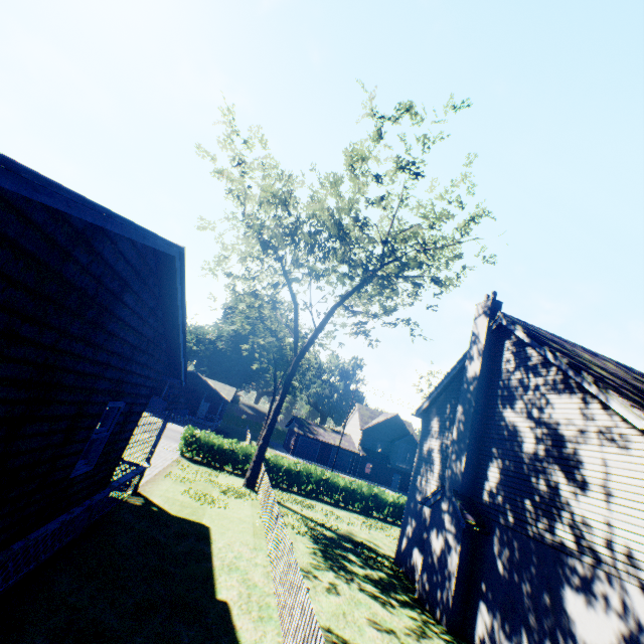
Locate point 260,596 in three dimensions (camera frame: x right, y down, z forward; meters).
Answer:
(-1.64, 7.25, 8.52)

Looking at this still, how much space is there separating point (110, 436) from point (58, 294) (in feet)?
16.8

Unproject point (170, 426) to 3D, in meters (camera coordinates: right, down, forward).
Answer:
(-16.33, 11.23, 34.72)

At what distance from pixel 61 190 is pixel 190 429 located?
22776mm

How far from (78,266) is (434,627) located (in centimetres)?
1361

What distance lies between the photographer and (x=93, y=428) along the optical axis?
22.0 ft

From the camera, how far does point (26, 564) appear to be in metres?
6.33

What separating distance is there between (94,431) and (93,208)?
5.54m

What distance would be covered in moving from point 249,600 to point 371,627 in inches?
140

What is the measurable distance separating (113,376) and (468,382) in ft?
41.9

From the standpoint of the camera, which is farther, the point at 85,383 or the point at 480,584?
the point at 480,584

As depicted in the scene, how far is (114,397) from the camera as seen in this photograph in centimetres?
719

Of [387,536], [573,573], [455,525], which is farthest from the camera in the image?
[387,536]

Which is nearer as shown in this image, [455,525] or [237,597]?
[237,597]

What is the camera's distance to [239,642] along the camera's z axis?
6605 mm

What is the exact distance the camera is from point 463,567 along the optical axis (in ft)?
35.3

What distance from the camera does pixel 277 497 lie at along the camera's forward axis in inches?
776

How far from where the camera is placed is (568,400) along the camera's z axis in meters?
9.83

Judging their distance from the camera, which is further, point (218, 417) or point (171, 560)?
point (218, 417)

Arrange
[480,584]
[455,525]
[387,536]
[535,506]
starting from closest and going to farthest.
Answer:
[535,506], [480,584], [455,525], [387,536]

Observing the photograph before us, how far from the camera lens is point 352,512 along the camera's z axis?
22.8 m

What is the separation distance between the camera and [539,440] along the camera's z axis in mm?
10234

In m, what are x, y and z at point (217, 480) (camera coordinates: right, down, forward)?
(-6.13, 9.32, 18.94)
